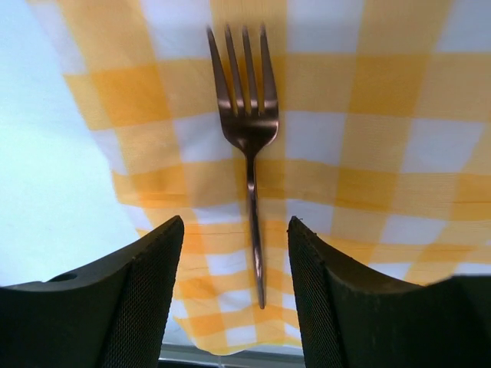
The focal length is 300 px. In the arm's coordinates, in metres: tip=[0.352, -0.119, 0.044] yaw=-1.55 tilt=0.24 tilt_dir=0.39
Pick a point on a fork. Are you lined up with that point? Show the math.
Fork: at (249, 126)
Going straight down, the gripper lands at: (238, 193)
Gap right in the picture: about 0.006 m
Gap up in the picture: about 0.041 m
Picture right, in the arm's axes = (cos(yaw), sin(yaw)) = (cos(-1.55), sin(-1.55)) = (0.021, -1.000)
Picture up, in the arm's axes = (-sin(yaw), cos(yaw)) = (1.000, 0.021)
Move = gap right * picture right + gap up * picture up = 0.006 * (0.021, -1.000) + 0.041 * (1.000, 0.021) = (0.041, -0.005) m
New position = tip + move = (0.352, -0.119) + (0.041, -0.005) = (0.393, -0.124) m
Distance to move = sqrt(0.041^2 + (-0.005)^2) = 0.041 m
Lined up (within 0.02 m)? 0.041 >= 0.02, so no
